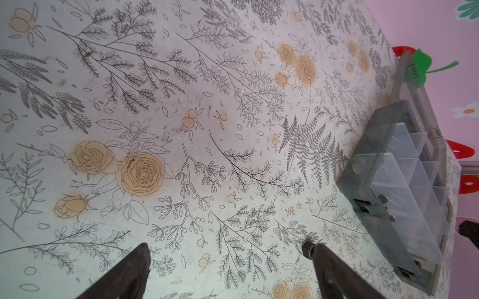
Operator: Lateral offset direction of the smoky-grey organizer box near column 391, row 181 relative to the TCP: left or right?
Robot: right
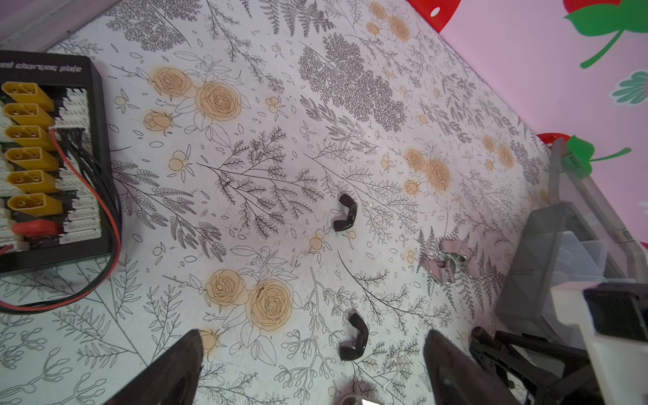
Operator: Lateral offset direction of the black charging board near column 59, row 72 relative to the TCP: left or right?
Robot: left
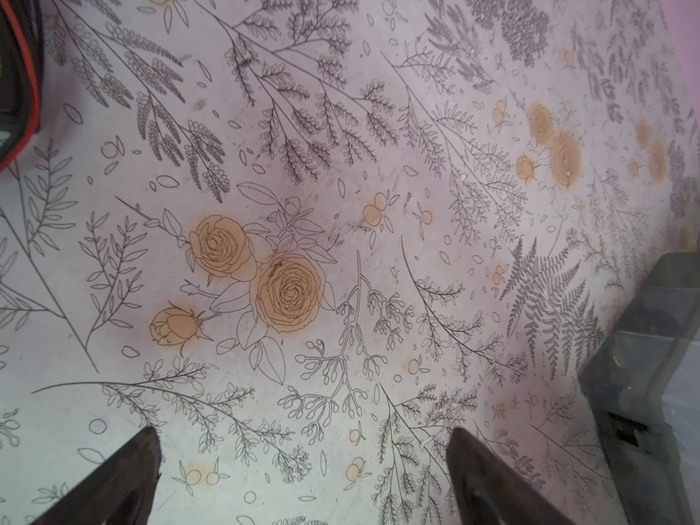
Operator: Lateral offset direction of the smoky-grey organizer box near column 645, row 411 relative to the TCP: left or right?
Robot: right
